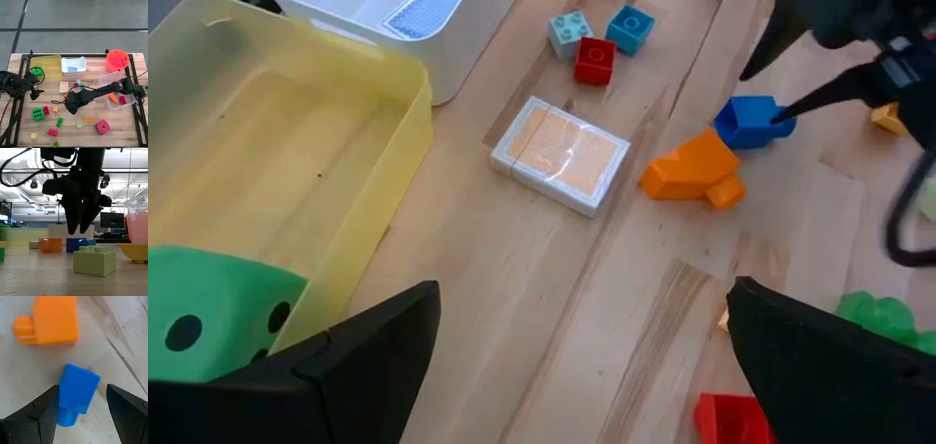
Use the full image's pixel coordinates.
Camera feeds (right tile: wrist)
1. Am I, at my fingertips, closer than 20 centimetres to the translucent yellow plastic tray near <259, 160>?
No.
